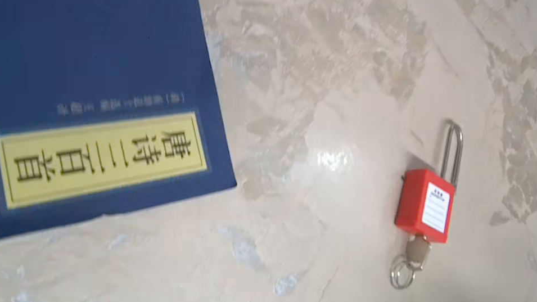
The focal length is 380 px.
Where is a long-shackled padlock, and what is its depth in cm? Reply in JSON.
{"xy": [423, 217], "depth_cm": 28.5}
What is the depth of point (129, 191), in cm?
18.4
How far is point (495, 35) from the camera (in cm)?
38.5
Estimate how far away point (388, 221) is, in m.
0.297
